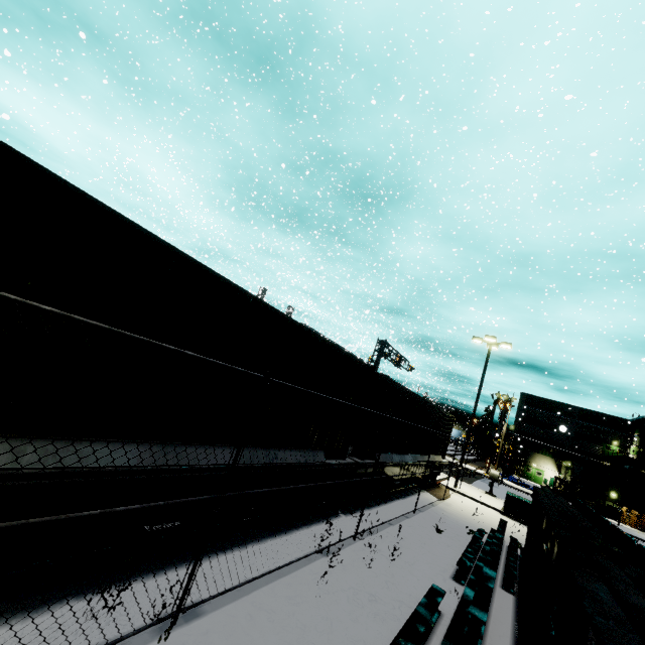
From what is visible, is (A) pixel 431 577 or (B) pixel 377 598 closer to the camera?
(B) pixel 377 598

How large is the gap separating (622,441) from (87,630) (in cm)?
7379

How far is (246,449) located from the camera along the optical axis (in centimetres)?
554

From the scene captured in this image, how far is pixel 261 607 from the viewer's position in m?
4.66

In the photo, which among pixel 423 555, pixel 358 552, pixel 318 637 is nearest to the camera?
pixel 318 637

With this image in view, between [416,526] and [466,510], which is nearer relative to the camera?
[416,526]

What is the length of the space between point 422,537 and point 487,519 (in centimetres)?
788

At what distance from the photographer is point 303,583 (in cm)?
557

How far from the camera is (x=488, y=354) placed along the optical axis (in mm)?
21891

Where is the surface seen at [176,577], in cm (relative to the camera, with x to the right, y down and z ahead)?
(-199, 350, 442)

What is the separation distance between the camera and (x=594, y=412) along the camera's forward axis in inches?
2207

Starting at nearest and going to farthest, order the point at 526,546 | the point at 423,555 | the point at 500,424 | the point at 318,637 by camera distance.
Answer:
the point at 318,637
the point at 423,555
the point at 526,546
the point at 500,424

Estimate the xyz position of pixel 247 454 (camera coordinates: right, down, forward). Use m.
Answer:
(-1.29, 2.25, 5.52)

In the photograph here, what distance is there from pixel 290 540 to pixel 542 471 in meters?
67.4

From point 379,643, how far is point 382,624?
47cm

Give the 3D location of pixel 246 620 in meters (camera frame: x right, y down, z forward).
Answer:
(-1.02, 4.00, 4.33)

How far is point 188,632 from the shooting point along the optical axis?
12.6 ft

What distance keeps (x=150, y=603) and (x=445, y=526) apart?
11163mm

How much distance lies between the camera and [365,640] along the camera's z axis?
4742 mm

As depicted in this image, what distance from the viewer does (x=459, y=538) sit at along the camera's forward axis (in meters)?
11.0

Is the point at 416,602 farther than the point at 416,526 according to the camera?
No

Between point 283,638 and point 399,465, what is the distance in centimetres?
855

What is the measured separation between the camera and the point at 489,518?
15812 millimetres
